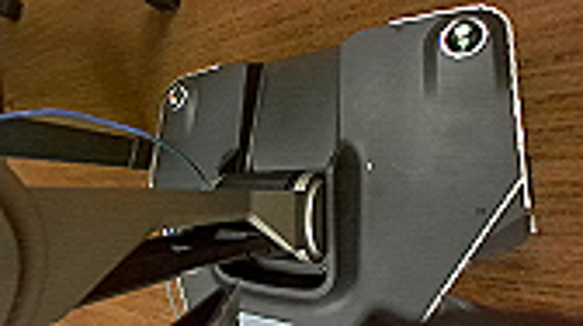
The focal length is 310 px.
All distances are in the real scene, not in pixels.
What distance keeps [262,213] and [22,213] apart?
8.46 inches

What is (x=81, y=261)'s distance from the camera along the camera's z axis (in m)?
0.183

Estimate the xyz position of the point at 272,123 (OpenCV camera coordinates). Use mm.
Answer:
(-35, -75, 592)

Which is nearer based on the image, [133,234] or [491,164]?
[133,234]

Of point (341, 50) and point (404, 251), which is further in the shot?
point (341, 50)

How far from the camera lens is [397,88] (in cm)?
45.8

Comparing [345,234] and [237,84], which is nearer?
[345,234]

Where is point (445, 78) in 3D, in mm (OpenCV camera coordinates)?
(212, -116, 430)

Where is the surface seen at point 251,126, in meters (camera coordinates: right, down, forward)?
(-0.076, -0.070, 0.603)

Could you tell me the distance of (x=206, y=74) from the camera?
65.4 centimetres

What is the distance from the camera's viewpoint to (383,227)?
1.428 feet

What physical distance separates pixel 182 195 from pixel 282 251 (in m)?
0.187

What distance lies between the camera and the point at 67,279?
176 mm

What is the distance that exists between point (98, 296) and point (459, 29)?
49.6 centimetres

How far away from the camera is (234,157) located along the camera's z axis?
0.573 meters

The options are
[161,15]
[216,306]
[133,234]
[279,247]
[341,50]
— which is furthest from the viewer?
[161,15]

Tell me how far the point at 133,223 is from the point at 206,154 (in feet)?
1.324

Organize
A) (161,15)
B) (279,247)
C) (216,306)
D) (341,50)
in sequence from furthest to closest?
(161,15) > (341,50) > (279,247) > (216,306)

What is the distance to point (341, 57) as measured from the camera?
509mm

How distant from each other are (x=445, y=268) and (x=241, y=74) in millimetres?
474

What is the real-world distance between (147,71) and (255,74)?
1.994ft

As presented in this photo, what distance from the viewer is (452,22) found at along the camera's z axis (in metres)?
0.430

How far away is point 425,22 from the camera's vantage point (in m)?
0.455
